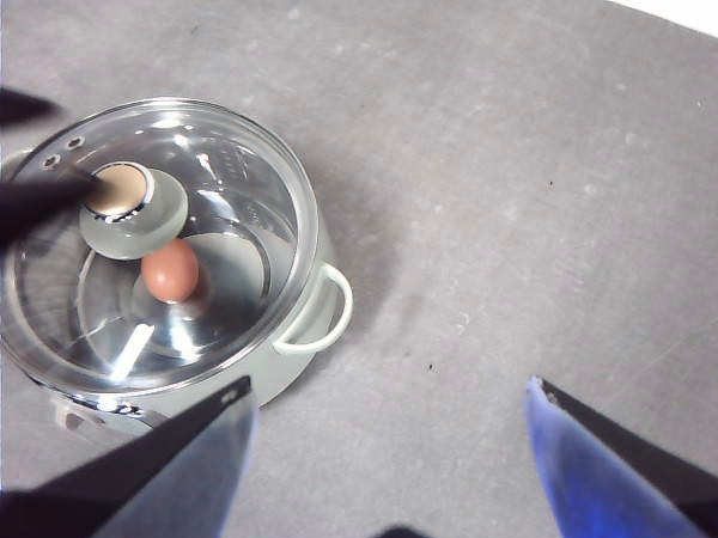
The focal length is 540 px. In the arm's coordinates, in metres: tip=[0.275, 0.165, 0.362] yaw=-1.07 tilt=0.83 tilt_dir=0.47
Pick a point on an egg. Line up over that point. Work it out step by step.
Egg: at (171, 269)
Spot straight below the gripper: (372, 505)
Gap right in the image ≈ -0.164 m
Gap up in the image ≈ 0.163 m
Image right, in the arm's axes = (cos(yaw), sin(yaw)) = (cos(-1.07), sin(-1.07)) = (0.480, -0.877)
Image up, in the arm's axes = (-sin(yaw), cos(yaw)) = (0.877, 0.480)
Move = gap right * image right + gap up * image up = -0.164 * (0.480, -0.877) + 0.163 * (0.877, 0.480) = (0.064, 0.222) m
New position = tip + move = (0.275, 0.165) + (0.064, 0.222) = (0.339, 0.387) m
Distance to move = sqrt(0.064^2 + 0.222^2) = 0.231 m
Lined up already (within 0.02 m)? 0.231 >= 0.02, so no
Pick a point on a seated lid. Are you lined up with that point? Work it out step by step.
Seated lid: at (239, 239)
Spot straight below the gripper: (372, 505)
Gap right in the image ≈ -0.132 m
Gap up in the image ≈ 0.227 m
Image right, in the arm's axes = (cos(yaw), sin(yaw)) = (cos(-1.07), sin(-1.07)) = (0.480, -0.877)
Image up, in the arm's axes = (-sin(yaw), cos(yaw)) = (0.877, 0.480)
Move = gap right * image right + gap up * image up = -0.132 * (0.480, -0.877) + 0.227 * (0.877, 0.480) = (0.136, 0.225) m
New position = tip + move = (0.275, 0.165) + (0.136, 0.225) = (0.411, 0.390) m
Distance to move = sqrt(0.136^2 + 0.225^2) = 0.263 m
Lined up (within 0.02 m)? 0.263 >= 0.02, so no
